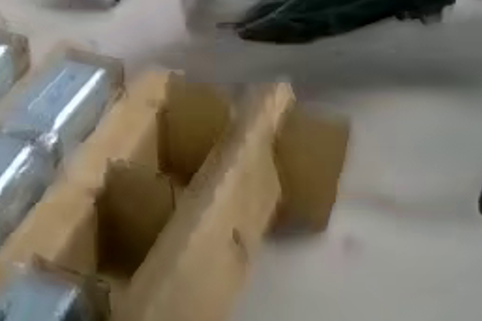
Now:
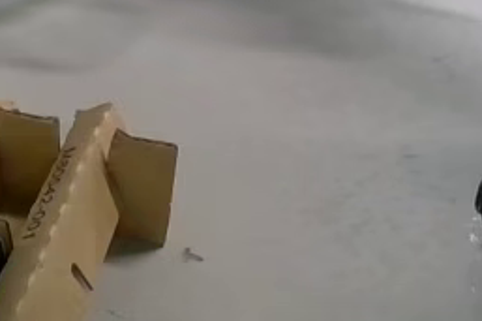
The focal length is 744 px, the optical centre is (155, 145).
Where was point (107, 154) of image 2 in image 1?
[276, 127]
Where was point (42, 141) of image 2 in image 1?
[212, 108]
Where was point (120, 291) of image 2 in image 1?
[278, 268]
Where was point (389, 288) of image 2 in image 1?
out of view
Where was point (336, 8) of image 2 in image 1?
out of view
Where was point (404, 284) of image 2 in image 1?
out of view
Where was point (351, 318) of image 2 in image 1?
out of view
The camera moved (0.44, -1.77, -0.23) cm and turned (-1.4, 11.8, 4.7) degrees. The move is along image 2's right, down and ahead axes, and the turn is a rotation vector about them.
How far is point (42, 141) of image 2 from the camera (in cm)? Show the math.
Match in image 1: (212, 108)
Lens distortion: small
With the camera's turn undone = (212, 108) rotated by (1.4, -11.8, -4.7) degrees = (54, 91)
Shift in y = 91 − 141 = -50 px
Pixels from centre = 91 − 145 = -54 px
Depth = (focal length × move down − pixels from centre × move ahead) ÷ shift = (744 × (-1.77) − (-54) × (-0.23)) ÷ (-50) = (-1316.88 − 12.42) ÷ (-50) = -1329.3 ÷ (-50) = 26.6 cm
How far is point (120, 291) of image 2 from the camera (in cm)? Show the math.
Match in image 1: (278, 268)
Lens distortion: small
With the camera's turn undone = (278, 268) rotated by (1.4, -11.8, -4.7) degrees = (132, 244)
Shift in y = 244 − 291 = -47 px
Pixels from centre = 244 − 145 = 99 px
Depth = (focal length × move down − pixels from centre × move ahead) ÷ shift = (744 × (-1.77) − 99 × (-0.23)) ÷ (-47) = (-1316.88 − (-22.77)) ÷ (-47) = -1294.11 ÷ (-47) = 27.5 cm
